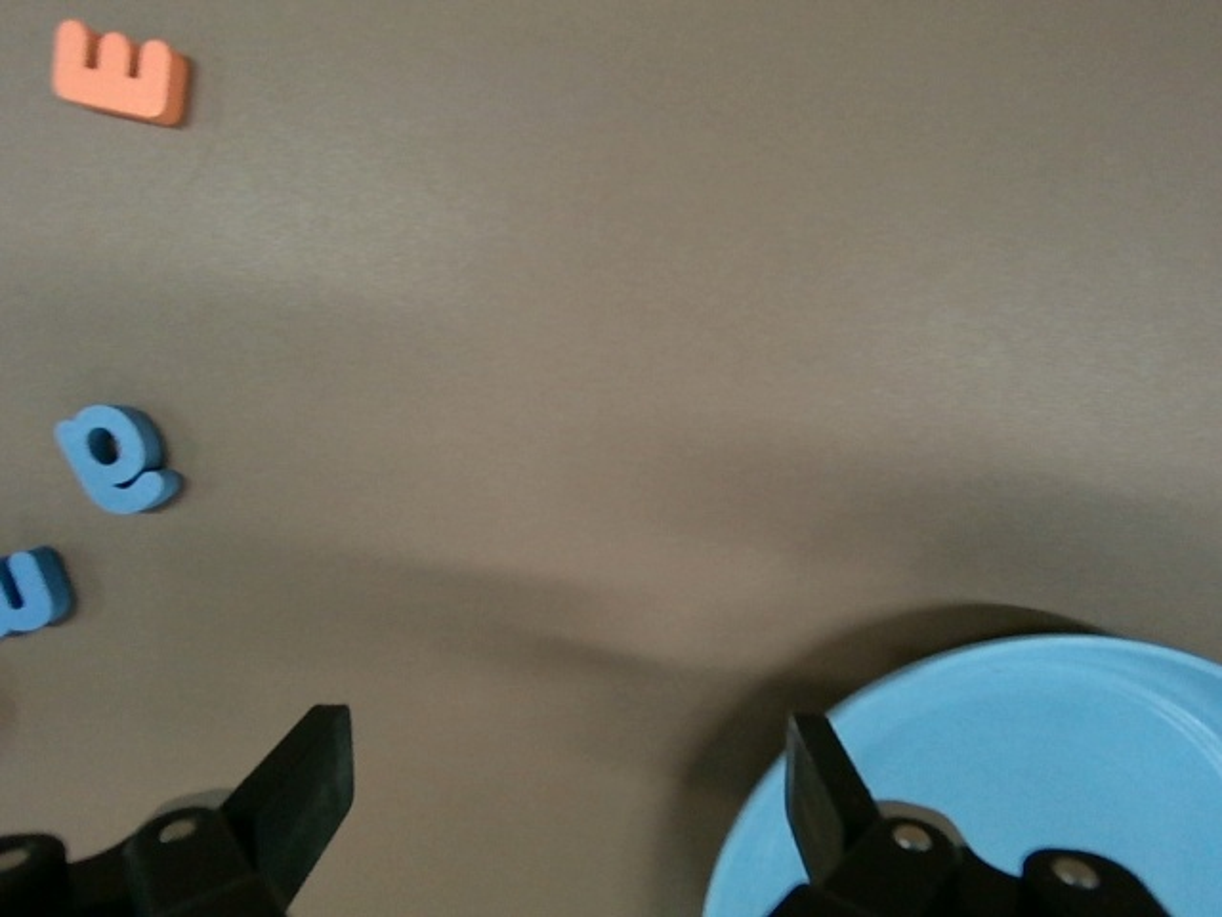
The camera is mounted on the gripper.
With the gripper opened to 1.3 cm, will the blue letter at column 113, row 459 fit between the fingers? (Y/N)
N

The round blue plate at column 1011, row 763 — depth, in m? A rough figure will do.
I'd estimate 0.23 m.

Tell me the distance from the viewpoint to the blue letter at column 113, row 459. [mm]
Depth: 223 mm.

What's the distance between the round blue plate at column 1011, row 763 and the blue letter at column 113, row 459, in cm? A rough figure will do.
29 cm

